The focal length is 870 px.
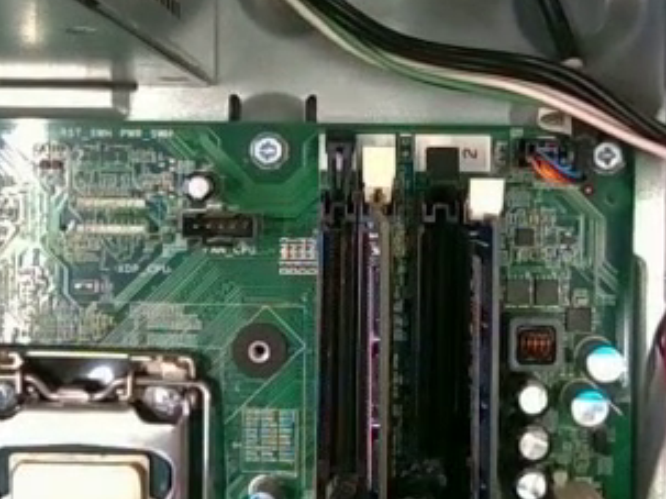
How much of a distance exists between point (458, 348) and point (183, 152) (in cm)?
7.1

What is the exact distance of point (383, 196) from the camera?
0.171m

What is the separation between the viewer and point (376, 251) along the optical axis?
0.173 m

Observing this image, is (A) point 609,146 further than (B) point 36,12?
Yes

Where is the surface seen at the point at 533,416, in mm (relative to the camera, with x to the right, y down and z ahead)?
(41, 34, 181)

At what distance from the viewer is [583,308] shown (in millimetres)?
187

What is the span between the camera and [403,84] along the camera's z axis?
192 mm

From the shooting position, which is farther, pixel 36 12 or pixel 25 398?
pixel 25 398

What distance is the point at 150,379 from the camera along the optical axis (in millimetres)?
190

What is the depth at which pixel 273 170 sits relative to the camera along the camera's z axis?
188 millimetres

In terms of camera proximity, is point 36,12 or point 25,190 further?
point 25,190

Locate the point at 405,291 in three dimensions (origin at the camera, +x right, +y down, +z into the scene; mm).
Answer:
(15, 8, 177)

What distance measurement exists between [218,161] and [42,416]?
0.066 metres

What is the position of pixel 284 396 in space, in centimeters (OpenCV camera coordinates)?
(-1.0, 3.1, 19.0)

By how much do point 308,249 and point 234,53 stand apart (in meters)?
0.048

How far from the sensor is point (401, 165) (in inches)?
6.94

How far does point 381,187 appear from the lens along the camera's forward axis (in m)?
0.171

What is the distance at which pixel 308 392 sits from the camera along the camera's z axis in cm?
18.8

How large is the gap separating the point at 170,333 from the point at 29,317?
0.102 feet

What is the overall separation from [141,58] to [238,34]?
45 mm
